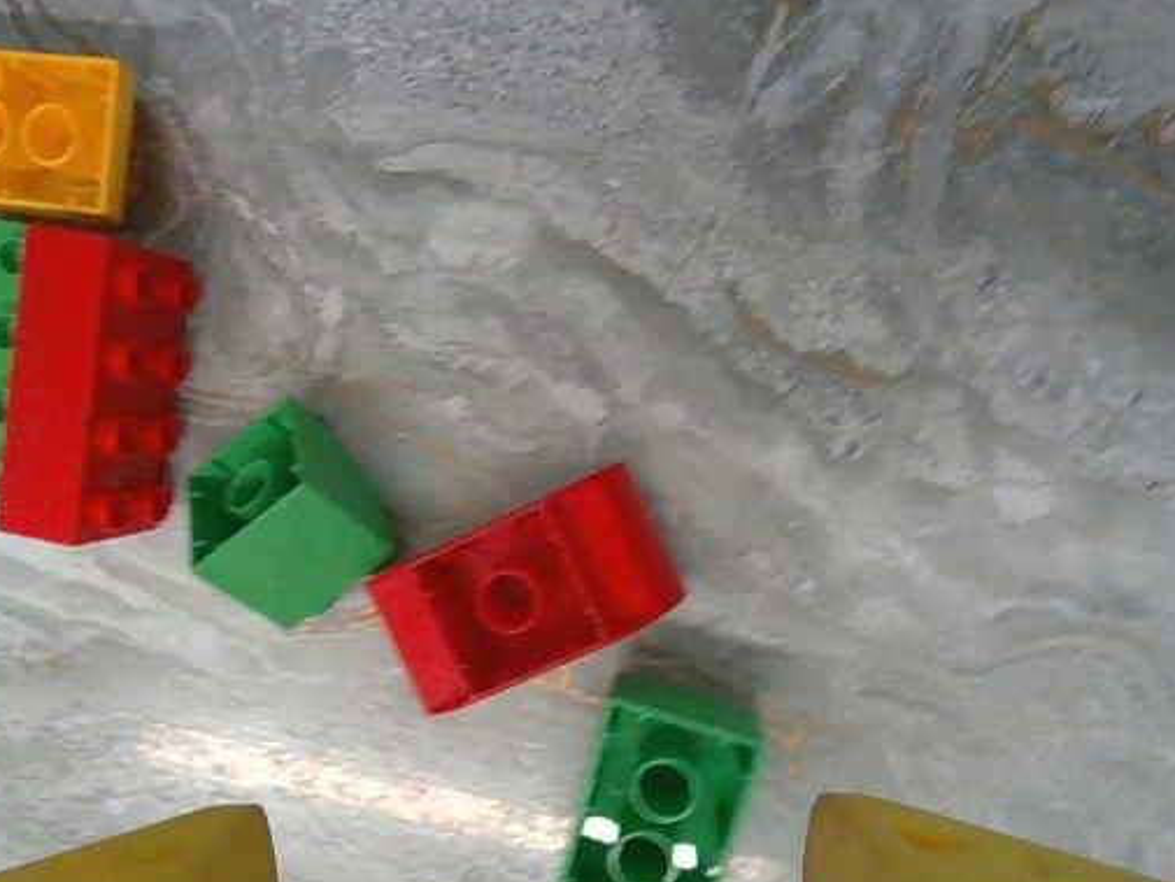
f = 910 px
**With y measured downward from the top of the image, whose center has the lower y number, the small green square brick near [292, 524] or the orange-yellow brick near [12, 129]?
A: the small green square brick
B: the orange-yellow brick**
B

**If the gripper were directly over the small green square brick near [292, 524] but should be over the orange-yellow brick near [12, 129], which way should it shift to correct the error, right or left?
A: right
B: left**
B

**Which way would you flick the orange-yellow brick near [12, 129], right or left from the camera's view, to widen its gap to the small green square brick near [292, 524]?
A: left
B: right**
A

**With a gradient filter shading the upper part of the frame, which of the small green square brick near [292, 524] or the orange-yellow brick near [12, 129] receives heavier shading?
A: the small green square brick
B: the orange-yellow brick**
B

